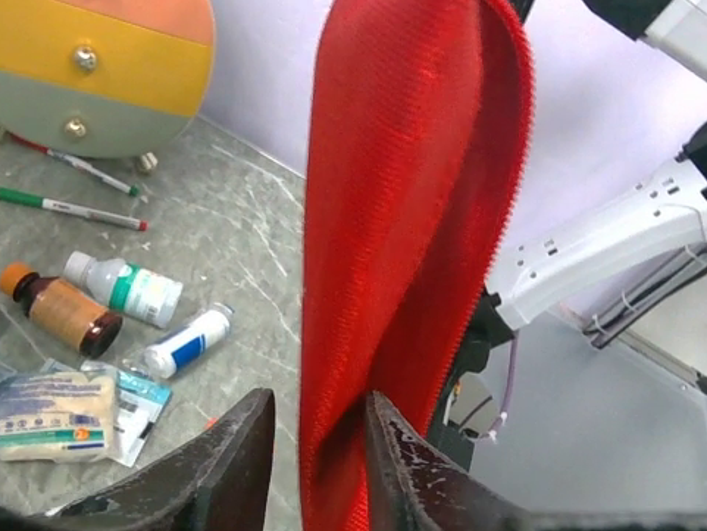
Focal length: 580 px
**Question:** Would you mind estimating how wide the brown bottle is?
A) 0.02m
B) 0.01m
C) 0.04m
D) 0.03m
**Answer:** C

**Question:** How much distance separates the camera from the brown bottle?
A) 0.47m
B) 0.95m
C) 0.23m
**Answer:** A

